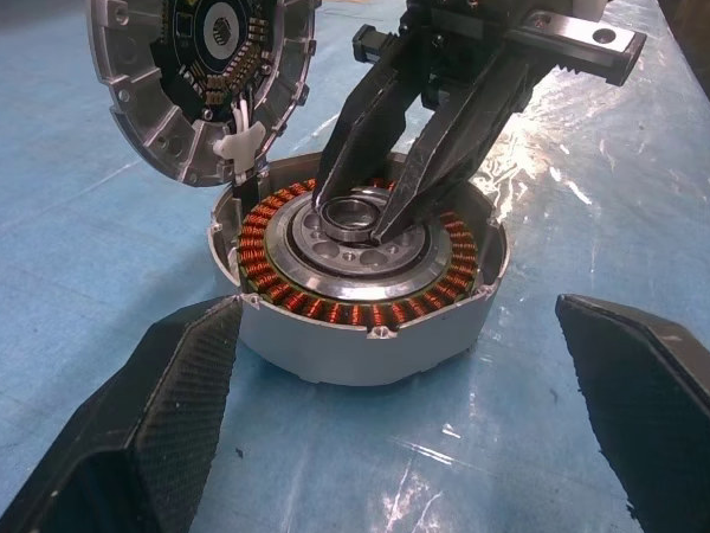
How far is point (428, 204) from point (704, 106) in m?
0.361

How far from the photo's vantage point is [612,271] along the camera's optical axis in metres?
0.204

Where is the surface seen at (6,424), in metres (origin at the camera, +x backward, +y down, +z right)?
(-0.129, 0.045, -0.099)

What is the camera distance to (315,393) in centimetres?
14.3

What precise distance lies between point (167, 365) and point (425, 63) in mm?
139

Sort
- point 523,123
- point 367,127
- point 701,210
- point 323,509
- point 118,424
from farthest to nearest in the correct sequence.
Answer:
point 523,123
point 701,210
point 367,127
point 323,509
point 118,424

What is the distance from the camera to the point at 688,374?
66 mm

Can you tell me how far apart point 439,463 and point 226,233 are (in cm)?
9.3

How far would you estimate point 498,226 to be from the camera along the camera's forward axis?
149mm

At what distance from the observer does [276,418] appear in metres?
0.135

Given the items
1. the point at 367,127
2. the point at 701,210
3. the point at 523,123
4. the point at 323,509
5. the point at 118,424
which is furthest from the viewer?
the point at 523,123

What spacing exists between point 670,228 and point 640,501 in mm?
205

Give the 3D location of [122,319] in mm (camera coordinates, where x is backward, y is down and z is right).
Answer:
(-162, 19, -82)

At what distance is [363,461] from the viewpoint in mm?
128

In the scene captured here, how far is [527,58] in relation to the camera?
0.139 m

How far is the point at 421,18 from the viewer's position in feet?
0.498

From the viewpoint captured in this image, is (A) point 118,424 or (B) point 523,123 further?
(B) point 523,123

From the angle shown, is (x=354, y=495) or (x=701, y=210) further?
(x=701, y=210)

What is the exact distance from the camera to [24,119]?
0.926ft

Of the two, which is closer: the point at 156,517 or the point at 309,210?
the point at 156,517

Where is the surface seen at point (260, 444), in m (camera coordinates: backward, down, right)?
(-0.128, 0.049, -0.026)

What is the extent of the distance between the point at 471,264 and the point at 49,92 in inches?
12.84

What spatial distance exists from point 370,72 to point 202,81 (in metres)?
0.057
